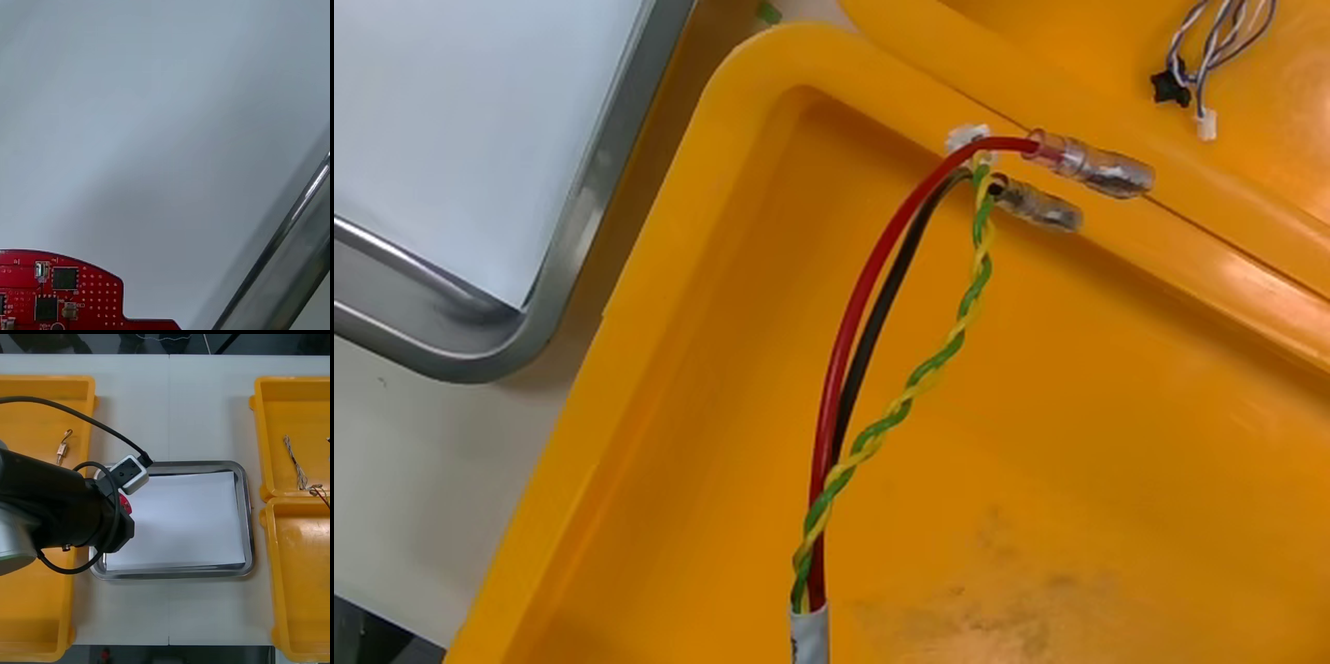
- nearer of the round red circuit board at (x=5, y=322) and the point at (x=221, y=127): The round red circuit board at (x=5, y=322)
- est. distance the round red circuit board at (x=5, y=322) to the point at (x=123, y=235): 13 cm
- camera proximity the point at (x=7, y=285) vs the point at (x=5, y=233): The point at (x=7, y=285)
- 3D distance between the point at (x=236, y=132) and the point at (x=260, y=248): 7 cm
- distance from camera to the point at (x=71, y=176): 23 cm
